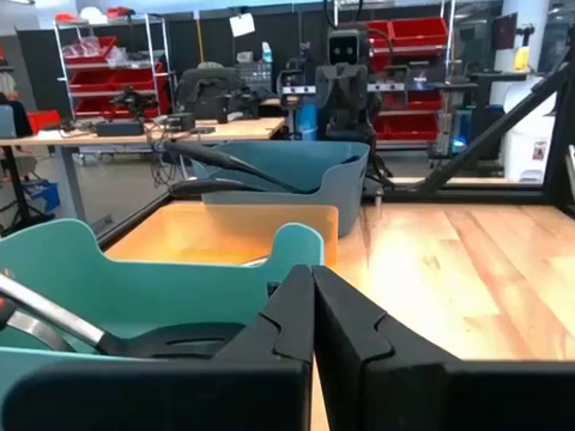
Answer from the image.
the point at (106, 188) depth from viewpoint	11.4 feet
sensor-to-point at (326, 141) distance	2.2 feet
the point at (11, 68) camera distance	7.9 feet
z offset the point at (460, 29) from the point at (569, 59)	9.9 feet
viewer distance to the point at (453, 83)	11.6 feet
